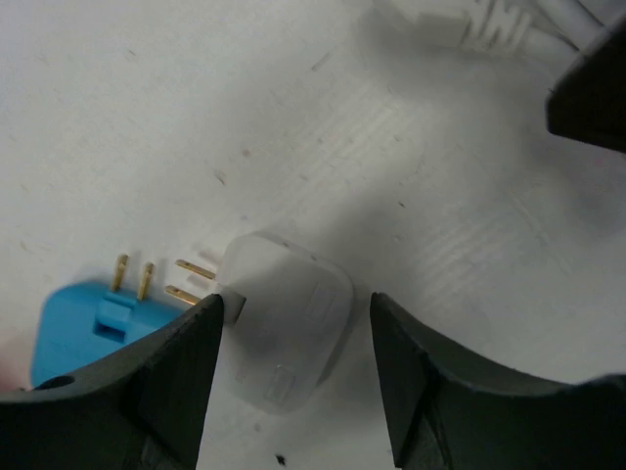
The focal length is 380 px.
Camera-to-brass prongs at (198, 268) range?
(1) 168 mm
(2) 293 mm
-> 1
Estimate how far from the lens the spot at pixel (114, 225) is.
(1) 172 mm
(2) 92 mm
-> 1
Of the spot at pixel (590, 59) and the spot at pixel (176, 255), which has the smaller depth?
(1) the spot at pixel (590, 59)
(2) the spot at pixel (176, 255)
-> 1
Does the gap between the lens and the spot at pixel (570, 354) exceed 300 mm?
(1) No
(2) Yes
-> 1
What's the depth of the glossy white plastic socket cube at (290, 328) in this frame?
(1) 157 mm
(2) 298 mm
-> 1
